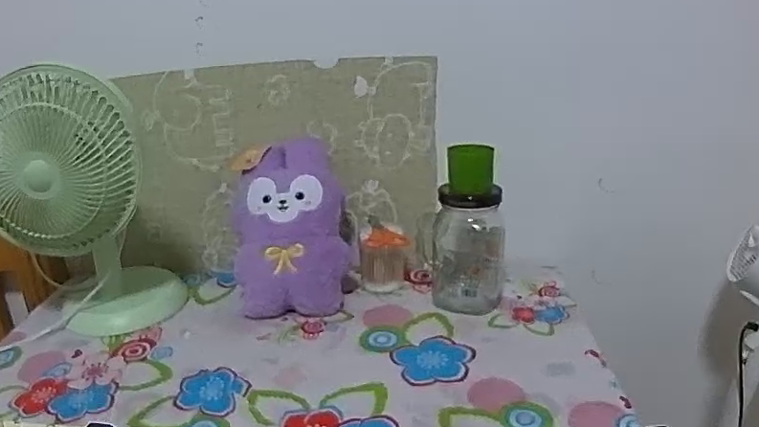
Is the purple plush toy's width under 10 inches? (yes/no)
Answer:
yes
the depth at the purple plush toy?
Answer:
26.9 inches from the camera.
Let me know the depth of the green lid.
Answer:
Estimated at 24.5 inches.
